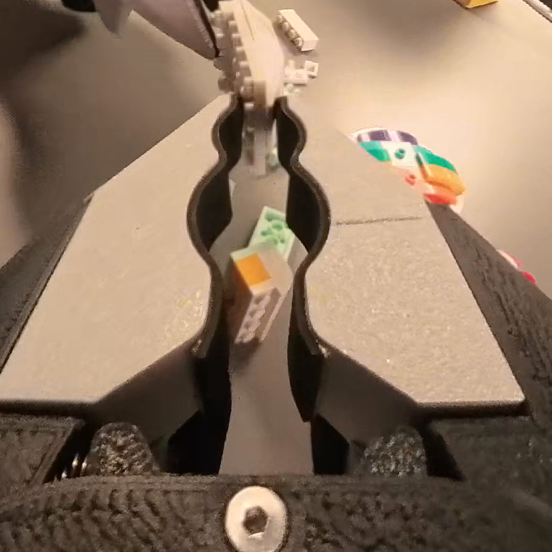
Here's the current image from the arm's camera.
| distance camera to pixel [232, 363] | 19.2 cm |
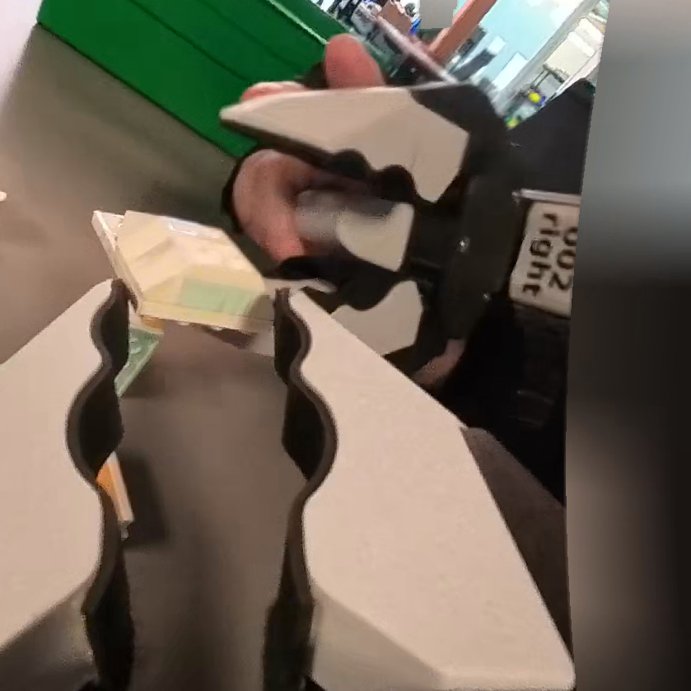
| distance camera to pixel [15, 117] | 31.5 cm |
